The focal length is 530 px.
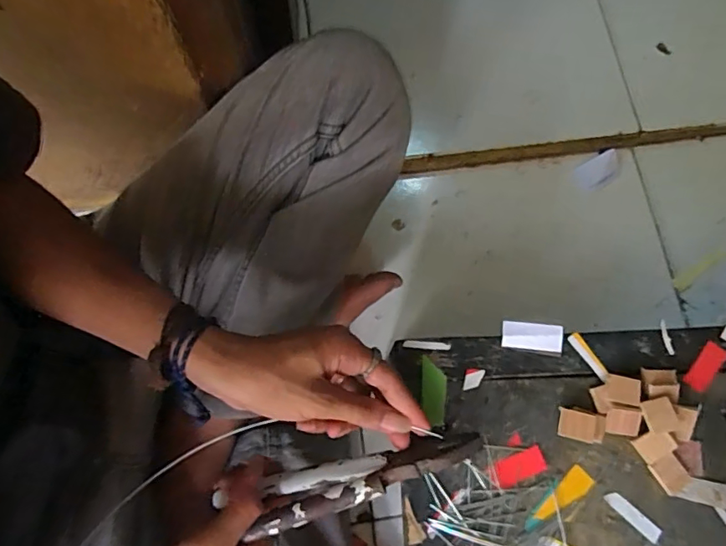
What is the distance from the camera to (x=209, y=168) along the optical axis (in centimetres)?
44.9

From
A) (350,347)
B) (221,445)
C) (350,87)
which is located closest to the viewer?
(350,347)

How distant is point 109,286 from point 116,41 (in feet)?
0.623

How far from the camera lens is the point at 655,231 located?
0.652 metres

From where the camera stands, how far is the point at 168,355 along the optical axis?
0.345m

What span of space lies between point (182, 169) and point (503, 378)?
321 mm

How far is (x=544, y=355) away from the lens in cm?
40.4

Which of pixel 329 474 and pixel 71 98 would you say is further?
pixel 71 98

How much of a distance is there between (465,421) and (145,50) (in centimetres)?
37.7

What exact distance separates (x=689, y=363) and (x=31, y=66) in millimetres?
562

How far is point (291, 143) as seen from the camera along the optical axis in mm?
419

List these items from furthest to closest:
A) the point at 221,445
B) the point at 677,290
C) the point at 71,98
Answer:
the point at 677,290
the point at 221,445
the point at 71,98

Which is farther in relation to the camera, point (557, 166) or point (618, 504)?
point (557, 166)

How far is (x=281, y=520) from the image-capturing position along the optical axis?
0.360m

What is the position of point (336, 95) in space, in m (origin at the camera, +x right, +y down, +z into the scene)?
(-0.021, -0.138, 0.409)

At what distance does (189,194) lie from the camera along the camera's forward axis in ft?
1.500

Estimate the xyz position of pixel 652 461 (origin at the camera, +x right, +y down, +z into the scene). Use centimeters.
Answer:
(20.8, 13.5, 37.8)

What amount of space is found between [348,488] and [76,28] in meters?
0.381

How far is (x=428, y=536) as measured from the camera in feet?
1.216

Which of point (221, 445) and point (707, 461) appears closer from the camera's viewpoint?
point (707, 461)

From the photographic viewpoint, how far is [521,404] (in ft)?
1.291

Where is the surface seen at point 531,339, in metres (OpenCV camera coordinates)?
(0.130, 0.051, 0.405)

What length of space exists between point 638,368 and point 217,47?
16.37 inches
